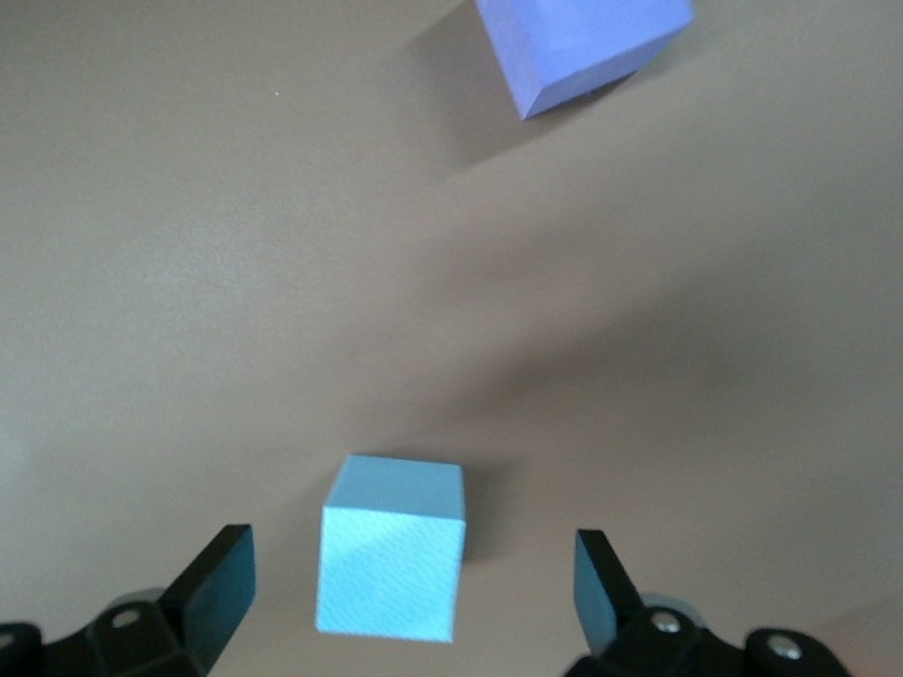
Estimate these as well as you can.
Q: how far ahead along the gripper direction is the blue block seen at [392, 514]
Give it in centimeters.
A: 6.1 cm
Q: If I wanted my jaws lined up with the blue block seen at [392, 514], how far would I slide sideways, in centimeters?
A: 1.4 cm left
